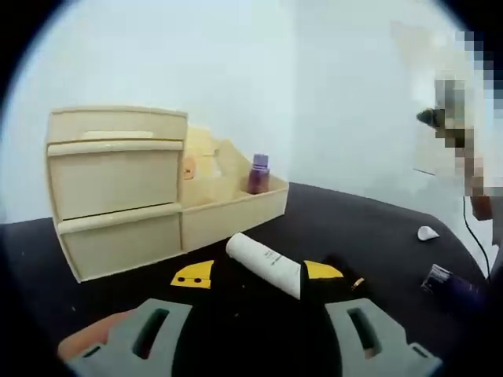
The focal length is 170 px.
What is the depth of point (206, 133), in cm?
29.7
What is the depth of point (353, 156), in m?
0.550
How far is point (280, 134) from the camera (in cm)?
63.4
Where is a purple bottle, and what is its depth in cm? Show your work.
Location: (259, 173)
Endpoints: (249, 173), (269, 175)
Apparent size = sqrt((269 - 249)**2 + (175 - 173)**2) = 20 px
True size ~ 3.5 cm
Distance from the camera = focal length * true size / apparent size = 170 * 3.5 / 20 = 29.8 cm
